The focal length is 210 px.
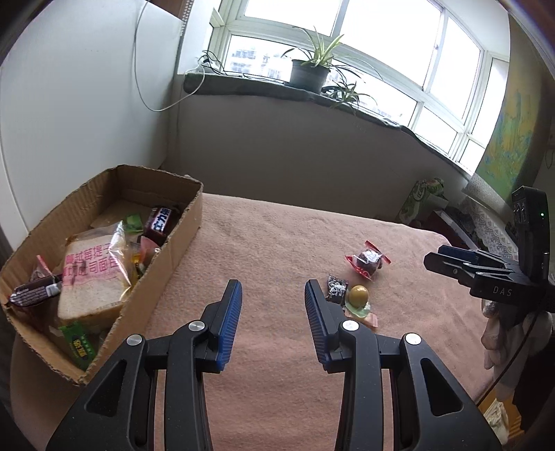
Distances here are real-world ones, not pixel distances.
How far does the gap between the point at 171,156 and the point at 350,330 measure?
2.668ft

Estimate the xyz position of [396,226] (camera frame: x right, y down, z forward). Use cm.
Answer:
(27.6, -0.9, 42.3)

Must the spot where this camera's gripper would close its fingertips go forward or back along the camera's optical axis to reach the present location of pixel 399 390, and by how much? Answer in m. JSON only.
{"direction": "back", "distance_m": 0.084}

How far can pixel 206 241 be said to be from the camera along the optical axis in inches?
10.58

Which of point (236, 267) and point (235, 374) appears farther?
point (236, 267)

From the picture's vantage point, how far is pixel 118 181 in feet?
0.858

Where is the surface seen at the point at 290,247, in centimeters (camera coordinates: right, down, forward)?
(2.4, 2.3, 29.6)

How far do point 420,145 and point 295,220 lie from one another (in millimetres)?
817

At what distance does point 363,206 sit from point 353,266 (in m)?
0.747

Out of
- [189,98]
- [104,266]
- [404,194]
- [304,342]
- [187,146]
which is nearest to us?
[104,266]

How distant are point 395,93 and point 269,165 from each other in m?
1.362

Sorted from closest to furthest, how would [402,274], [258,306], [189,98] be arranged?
[258,306] < [402,274] < [189,98]

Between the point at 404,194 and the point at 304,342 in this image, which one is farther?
the point at 404,194

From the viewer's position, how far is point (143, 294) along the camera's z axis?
144 mm

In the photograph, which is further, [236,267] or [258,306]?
[236,267]

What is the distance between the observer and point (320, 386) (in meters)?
0.157

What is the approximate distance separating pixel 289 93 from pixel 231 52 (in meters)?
0.892

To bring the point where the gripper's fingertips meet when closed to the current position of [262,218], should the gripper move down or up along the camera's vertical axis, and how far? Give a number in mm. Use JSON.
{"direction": "up", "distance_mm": 55}

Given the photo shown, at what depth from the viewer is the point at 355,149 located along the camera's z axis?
29.15 inches

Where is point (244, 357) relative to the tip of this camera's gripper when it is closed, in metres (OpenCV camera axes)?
(-0.026, 0.080, 0.036)

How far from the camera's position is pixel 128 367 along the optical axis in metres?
0.050

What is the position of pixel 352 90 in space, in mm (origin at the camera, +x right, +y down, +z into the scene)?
(243, -429, 518)

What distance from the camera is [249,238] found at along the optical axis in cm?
29.0

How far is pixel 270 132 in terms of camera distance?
0.679 metres

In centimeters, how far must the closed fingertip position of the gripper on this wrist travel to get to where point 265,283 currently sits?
11.5

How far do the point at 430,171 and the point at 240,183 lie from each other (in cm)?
91.2

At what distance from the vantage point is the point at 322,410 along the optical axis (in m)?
0.137
